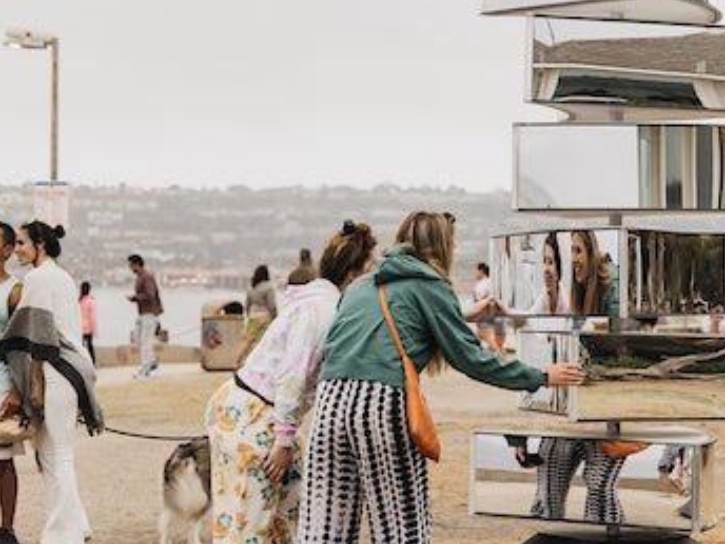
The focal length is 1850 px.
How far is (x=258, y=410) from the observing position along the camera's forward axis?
7.89 meters

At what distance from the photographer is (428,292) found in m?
7.29

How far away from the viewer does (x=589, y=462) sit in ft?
26.0

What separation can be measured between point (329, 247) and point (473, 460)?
1120mm

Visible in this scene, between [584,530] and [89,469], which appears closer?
[584,530]

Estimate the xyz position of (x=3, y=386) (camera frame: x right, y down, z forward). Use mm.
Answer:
(-2129, 680, 10843)

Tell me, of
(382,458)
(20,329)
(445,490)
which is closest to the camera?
(382,458)

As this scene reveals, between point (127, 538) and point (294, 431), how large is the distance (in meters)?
4.57

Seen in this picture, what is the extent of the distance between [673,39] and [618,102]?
36 cm

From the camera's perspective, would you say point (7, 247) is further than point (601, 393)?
Yes

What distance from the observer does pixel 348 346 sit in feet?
24.0

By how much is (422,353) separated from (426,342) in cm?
5

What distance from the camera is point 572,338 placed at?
7.88 m

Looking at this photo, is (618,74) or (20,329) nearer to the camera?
(618,74)

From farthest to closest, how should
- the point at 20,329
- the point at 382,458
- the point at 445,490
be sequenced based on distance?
1. the point at 445,490
2. the point at 20,329
3. the point at 382,458

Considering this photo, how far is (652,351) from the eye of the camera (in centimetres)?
791

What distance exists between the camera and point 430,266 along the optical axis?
24.2 ft

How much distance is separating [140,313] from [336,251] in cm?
2174

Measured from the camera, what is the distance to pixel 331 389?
24.1 ft

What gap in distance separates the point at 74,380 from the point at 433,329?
4.08 m

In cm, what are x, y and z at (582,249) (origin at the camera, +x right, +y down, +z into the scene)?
(95, -9, 802)

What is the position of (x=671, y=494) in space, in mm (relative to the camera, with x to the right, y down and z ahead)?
(1304, 941, 7877)

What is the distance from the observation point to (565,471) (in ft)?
26.2
